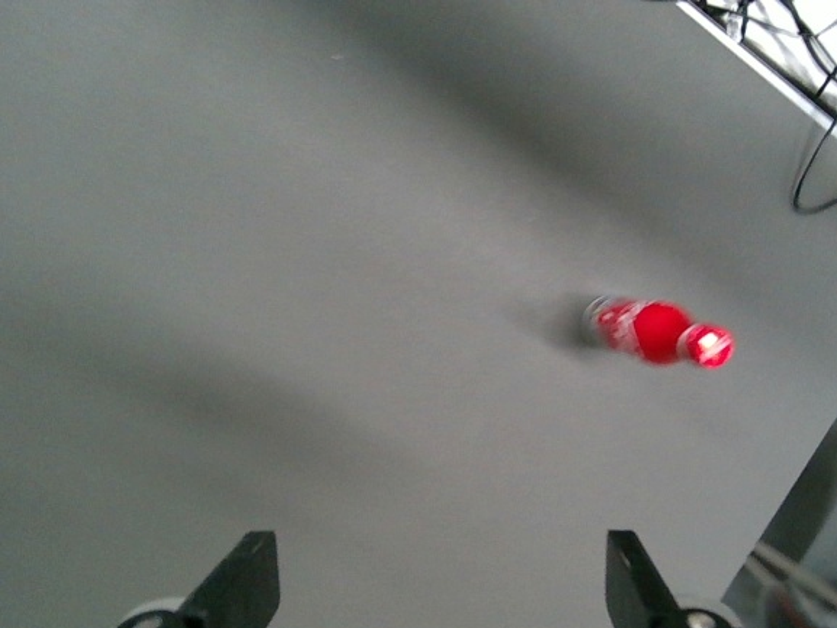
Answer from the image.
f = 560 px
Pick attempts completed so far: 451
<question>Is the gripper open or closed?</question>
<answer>It is open.</answer>
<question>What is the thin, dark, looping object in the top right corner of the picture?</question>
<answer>It is a black cable.</answer>
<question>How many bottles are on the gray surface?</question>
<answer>There is one bottle on the gray surface.</answer>
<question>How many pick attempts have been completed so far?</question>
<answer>So far, 451 pick attempts have been completed.</answer>
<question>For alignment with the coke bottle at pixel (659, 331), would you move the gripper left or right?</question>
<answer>Right</answer>
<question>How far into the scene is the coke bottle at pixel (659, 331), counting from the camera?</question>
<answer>~41.2 cm</answer>
